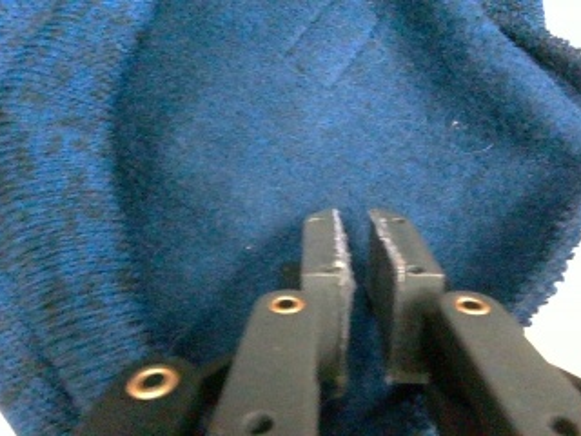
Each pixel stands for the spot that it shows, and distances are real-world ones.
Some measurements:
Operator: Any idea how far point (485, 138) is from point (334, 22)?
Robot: 2.3 in.
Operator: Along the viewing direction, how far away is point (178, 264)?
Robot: 3.7 in.
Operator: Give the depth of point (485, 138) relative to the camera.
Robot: 4.5 in.
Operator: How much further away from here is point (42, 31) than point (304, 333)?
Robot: 1.5 in.
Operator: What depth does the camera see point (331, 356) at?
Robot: 2.9 in.
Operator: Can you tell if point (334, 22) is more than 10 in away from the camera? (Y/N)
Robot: N.
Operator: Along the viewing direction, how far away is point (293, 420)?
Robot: 1.9 in.
